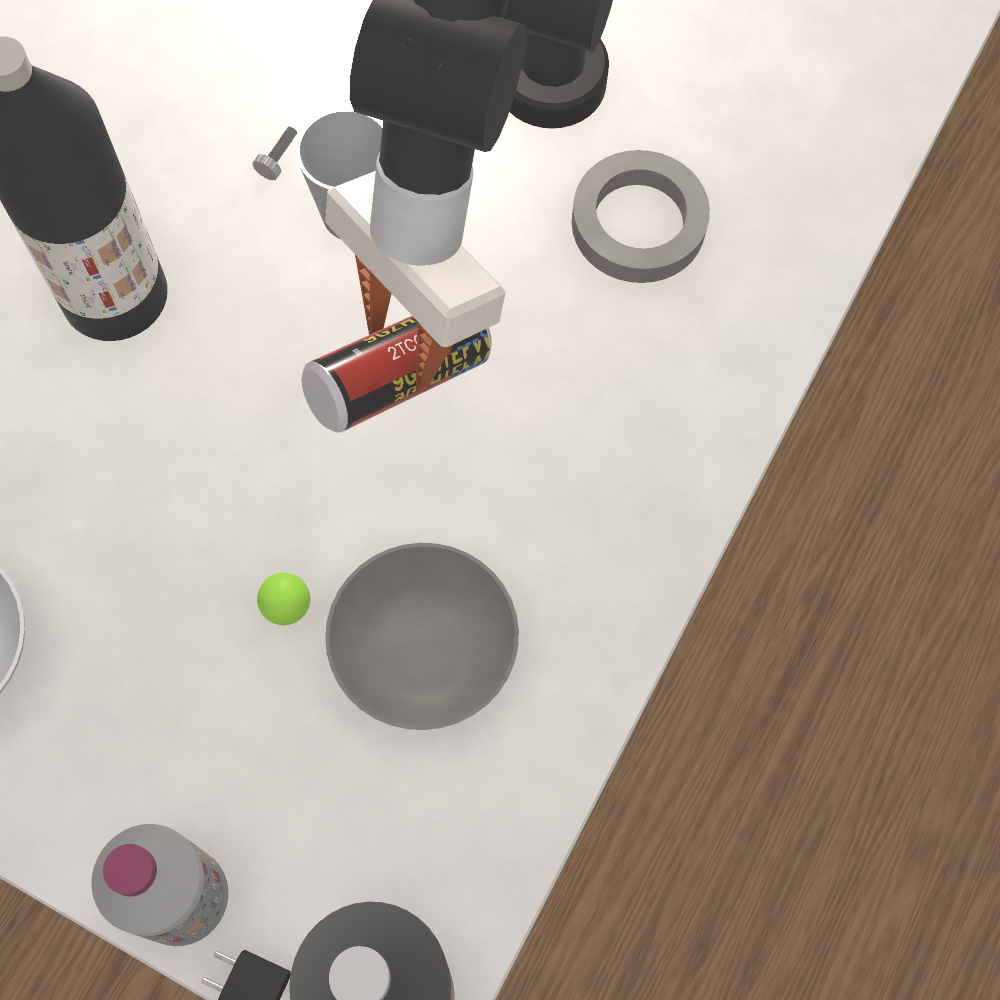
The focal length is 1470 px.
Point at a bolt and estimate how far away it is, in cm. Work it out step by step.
Pixel: (271, 160)
Edges: (261, 175), (293, 128)
Size in the image = sqrt((293 - 261)^2 + (175 - 128)^2) = 57 px
True size ≈ 5.1 cm
Distance = focal length * true size / size in the image = 1470 * 5.1 / 57 = 131.5 cm
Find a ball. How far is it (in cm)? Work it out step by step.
Pixel: (283, 598)
Edges: (257, 598), (309, 598)
Size in the image = 309 - 257 = 52 px
True size ≈ 3.8 cm
Distance = focal length * true size / size in the image = 1470 * 3.8 / 52 = 107.4 cm
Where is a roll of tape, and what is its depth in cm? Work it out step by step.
Pixel: (649, 175)
Edges: (574, 201), (705, 230)
Size in the image = sqrt((705 - 574)^2 + (230 - 201)^2) = 134 px
True size ≈ 11.1 cm
Distance = focal length * true size / size in the image = 1470 * 11.1 / 134 = 121.8 cm
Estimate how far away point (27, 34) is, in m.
1.31
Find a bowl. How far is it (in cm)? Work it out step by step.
Pixel: (422, 636)
Edges: (325, 636), (518, 636)
Size in the image = 518 - 325 = 193 px
True size ≈ 14.2 cm
Distance = focal length * true size / size in the image = 1470 * 14.2 / 193 = 108.2 cm
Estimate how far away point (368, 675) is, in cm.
110.0
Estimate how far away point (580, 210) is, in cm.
122.6
